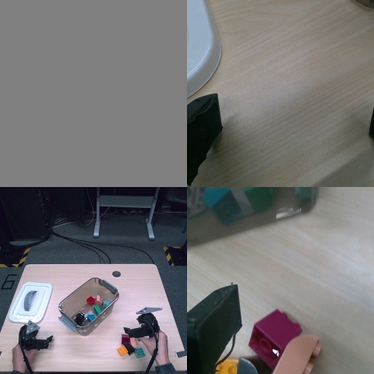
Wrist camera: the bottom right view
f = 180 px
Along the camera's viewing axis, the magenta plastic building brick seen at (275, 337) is 138 millimeters out.
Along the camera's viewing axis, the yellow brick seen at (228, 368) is 148 millimeters out.
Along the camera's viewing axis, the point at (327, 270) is 180 millimeters out.
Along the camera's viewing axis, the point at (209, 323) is 69 millimeters out.
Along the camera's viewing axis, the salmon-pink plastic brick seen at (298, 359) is 126 millimeters out.
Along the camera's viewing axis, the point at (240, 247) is 216 millimeters out.
